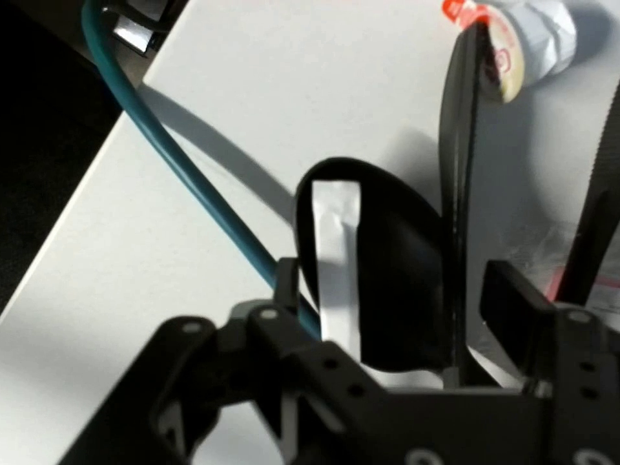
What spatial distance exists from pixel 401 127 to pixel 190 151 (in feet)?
0.285

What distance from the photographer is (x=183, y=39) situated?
0.607 feet

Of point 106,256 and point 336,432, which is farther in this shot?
point 106,256

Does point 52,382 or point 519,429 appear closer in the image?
point 519,429

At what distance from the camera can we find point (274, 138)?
19.4cm

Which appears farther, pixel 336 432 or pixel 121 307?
pixel 121 307

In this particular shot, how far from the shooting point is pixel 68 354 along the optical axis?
8.65 inches

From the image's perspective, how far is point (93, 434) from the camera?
8.1 centimetres

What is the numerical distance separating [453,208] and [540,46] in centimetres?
6.1

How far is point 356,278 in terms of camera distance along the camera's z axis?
158 mm

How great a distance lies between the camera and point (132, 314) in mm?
215

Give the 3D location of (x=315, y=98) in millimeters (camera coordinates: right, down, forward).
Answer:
(2, -54, 190)

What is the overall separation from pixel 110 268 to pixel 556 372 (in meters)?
0.180

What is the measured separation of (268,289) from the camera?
212 millimetres

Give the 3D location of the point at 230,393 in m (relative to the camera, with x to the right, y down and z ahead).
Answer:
(-0.020, 0.039, 0.115)

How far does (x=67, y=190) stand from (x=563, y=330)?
44.98 inches

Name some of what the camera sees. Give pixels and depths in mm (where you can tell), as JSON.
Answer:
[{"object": "black knife", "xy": [455, 194], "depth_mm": 171}, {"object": "teal cable", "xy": [190, 187]}, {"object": "white wrapped straw", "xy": [338, 259], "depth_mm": 153}, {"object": "creamer pod", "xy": [522, 48], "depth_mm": 160}]

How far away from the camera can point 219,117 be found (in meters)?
0.192
